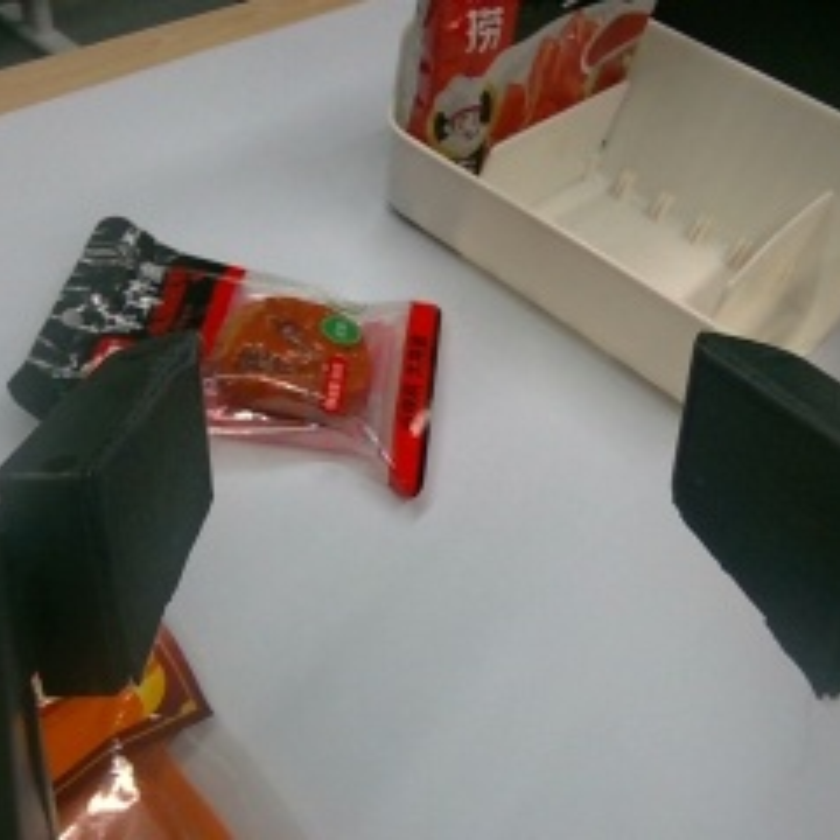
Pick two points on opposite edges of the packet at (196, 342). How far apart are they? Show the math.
Actual size ≈ 15.3 cm
Opposite edges: (54, 311), (433, 395)
Apparent size = sqrt((433 - 54)^2 + (395 - 311)^2) = 388 px
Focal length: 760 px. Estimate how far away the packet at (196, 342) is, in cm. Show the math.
Distance = focal length * actual size / apparent size = 760 * 15.3 / 388 = 30.0 cm
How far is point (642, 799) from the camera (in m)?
0.227
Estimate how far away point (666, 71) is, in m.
0.395
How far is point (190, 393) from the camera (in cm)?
9.6
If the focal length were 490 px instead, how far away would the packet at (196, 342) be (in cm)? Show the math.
Distance = focal length * actual size / apparent size = 490 * 15.3 / 388 = 19.3 cm
